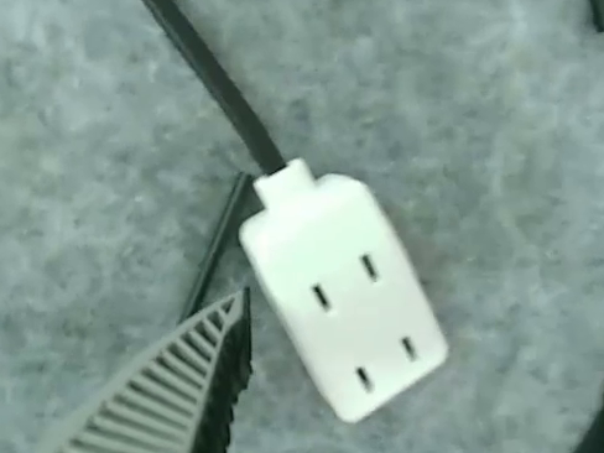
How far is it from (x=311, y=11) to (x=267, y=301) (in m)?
0.067

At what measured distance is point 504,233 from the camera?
0.487ft

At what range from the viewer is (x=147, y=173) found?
4.74 inches

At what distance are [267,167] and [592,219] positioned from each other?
9.5 cm

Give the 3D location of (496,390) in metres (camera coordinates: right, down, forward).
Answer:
(0.055, 0.046, 0.157)

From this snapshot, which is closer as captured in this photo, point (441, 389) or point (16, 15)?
point (16, 15)

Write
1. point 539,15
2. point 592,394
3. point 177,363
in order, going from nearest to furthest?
point 177,363
point 539,15
point 592,394

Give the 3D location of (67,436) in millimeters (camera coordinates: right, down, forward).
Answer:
(-33, 30, 81)

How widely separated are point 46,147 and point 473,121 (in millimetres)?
99

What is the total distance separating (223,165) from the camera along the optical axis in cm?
12.5

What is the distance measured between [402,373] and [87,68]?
3.64 inches

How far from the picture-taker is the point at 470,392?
0.507 ft

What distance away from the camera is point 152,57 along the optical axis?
0.383 feet

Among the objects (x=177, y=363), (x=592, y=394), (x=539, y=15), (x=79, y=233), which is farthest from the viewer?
(x=592, y=394)

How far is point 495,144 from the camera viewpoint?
0.143 m

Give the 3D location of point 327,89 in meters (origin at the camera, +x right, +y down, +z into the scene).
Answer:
(0.006, -0.032, 0.128)

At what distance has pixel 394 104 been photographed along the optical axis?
13.3 cm

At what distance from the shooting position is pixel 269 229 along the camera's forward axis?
0.368 ft

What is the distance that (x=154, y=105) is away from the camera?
118 millimetres

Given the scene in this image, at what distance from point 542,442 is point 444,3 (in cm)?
12.6

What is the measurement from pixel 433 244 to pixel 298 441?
60mm

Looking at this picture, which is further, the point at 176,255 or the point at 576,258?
the point at 576,258
